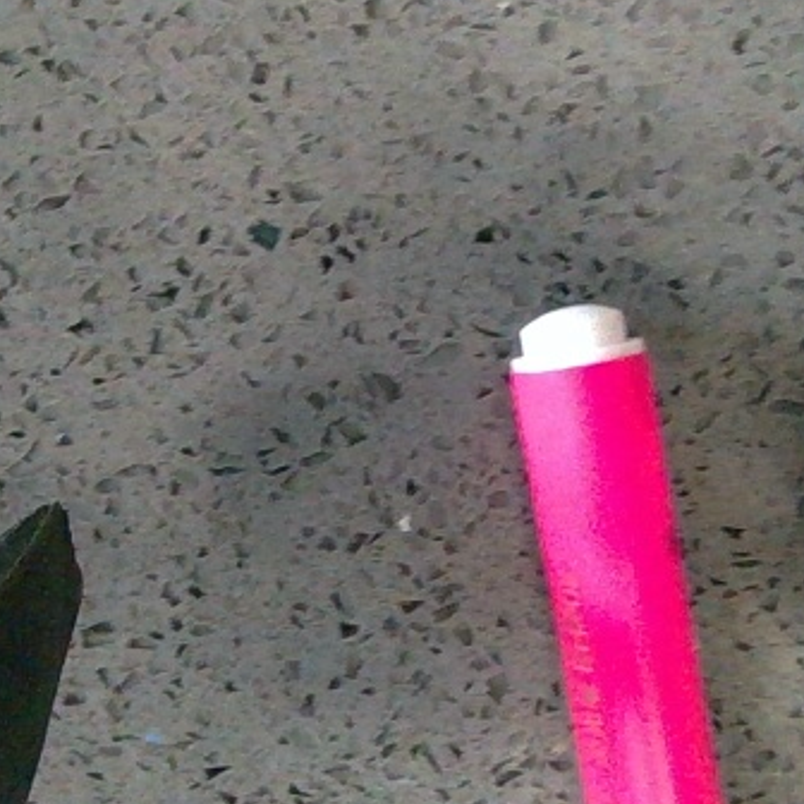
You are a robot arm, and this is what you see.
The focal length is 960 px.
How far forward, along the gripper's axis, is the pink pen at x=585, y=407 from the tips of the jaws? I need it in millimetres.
6 mm

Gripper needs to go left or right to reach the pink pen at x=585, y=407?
Right

